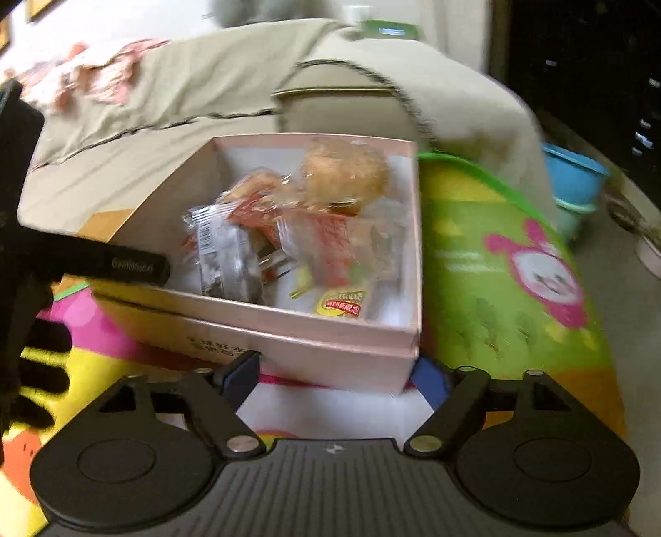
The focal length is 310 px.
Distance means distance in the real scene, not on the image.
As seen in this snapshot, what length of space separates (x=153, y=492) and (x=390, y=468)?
0.044 metres

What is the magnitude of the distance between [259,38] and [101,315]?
75.6 centimetres

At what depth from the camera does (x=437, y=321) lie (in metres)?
0.187

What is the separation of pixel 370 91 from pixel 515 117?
132 mm

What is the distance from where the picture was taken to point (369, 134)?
25.4 cm

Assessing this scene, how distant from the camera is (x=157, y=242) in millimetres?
190

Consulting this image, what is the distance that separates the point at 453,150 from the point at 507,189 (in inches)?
2.69

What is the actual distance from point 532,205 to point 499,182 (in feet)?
0.161

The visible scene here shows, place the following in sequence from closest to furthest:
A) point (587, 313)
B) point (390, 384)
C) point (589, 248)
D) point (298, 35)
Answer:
point (390, 384), point (587, 313), point (298, 35), point (589, 248)

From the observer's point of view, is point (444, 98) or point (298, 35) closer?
point (444, 98)

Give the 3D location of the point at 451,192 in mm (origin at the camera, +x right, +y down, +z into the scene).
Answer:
(116, -74, 274)

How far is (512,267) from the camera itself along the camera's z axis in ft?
0.696

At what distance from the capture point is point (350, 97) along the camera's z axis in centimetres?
23.1

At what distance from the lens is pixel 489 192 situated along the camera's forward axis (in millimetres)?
269

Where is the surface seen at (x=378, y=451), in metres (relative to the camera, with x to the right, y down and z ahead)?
(0.009, 0.036, 0.053)

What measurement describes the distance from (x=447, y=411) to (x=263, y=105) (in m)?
0.843

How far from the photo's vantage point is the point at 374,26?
568 millimetres

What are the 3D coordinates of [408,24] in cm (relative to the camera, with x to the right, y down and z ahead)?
(18.2, -59.0, 55.2)

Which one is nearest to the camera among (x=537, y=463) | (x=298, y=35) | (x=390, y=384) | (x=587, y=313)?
(x=537, y=463)

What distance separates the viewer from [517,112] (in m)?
0.212

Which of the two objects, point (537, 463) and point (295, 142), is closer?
point (537, 463)

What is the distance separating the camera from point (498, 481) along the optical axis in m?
0.039

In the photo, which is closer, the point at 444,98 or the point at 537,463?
the point at 537,463
